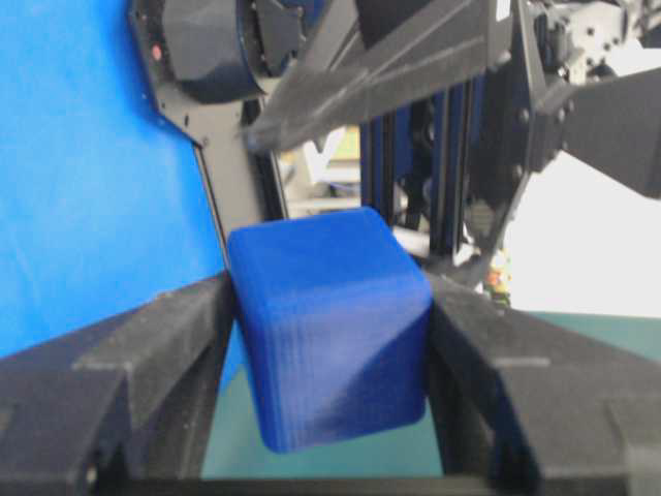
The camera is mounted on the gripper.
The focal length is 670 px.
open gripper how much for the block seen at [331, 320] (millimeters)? 38 mm
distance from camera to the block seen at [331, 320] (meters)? 0.132 m
